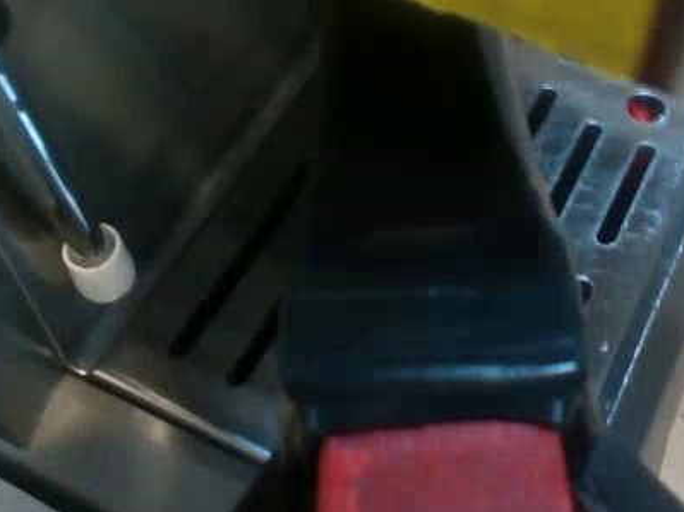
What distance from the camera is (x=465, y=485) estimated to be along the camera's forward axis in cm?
8.3

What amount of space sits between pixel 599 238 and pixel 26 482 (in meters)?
0.153

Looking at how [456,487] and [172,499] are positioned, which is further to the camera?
[172,499]

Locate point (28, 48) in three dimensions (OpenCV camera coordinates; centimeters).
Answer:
(-5.5, -3.7, 18.7)

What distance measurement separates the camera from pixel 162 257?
0.866 feet

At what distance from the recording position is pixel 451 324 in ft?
0.286

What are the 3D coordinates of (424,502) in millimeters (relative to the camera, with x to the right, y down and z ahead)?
(7, 20, 82)

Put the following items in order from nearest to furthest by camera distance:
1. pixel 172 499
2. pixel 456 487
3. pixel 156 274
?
pixel 456 487
pixel 172 499
pixel 156 274

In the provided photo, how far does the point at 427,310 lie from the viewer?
0.088 meters

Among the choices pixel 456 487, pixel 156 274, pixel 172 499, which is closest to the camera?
pixel 456 487

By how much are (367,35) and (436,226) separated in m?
0.028

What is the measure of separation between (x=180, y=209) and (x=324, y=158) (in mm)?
173

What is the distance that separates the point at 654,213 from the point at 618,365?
0.048 meters

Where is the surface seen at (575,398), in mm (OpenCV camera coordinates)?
(20, 12, 88)

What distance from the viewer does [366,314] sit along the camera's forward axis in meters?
0.088

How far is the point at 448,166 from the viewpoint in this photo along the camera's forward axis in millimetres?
98

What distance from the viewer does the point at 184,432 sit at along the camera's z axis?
244 millimetres

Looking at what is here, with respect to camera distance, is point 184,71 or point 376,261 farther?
point 184,71

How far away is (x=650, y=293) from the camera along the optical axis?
0.860 feet

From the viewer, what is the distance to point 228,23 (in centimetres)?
25.5

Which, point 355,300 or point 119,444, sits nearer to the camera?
point 355,300

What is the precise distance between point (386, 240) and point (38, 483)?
173 millimetres

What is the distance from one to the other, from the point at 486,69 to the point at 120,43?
128 mm
